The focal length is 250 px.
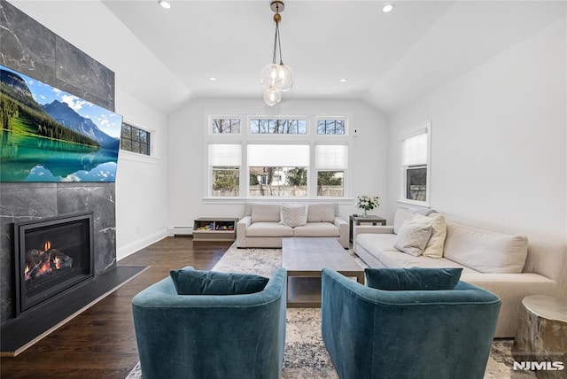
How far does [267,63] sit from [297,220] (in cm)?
287

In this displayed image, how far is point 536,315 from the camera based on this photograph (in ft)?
5.43

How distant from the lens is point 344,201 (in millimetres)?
5703

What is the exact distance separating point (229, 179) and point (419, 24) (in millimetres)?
4388

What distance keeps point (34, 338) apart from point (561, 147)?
465 cm

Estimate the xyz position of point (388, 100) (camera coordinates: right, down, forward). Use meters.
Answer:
(2.08, -1.76, 4.98)

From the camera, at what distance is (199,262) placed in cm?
396

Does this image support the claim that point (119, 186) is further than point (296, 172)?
No

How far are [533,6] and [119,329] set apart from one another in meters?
4.61

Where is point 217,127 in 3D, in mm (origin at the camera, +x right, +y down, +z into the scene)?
(-1517, -1415, 5773)

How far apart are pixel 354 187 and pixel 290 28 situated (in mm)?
3587

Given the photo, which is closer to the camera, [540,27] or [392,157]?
[540,27]

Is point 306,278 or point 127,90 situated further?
point 127,90

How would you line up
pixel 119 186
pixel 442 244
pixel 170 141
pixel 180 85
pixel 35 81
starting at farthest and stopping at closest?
pixel 170 141 > pixel 180 85 > pixel 119 186 > pixel 442 244 > pixel 35 81

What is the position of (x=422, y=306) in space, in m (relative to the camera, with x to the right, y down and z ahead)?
(0.67, 0.57, 1.21)

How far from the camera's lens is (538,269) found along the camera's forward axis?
214cm

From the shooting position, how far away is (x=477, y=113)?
3.07 metres

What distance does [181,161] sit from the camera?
18.7 feet

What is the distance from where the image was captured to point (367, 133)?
5.66m

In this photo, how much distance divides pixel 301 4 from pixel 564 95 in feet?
8.25

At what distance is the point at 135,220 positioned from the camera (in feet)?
14.7

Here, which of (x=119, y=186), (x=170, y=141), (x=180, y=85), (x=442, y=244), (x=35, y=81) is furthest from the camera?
(x=170, y=141)

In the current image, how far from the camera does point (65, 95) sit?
2607 mm
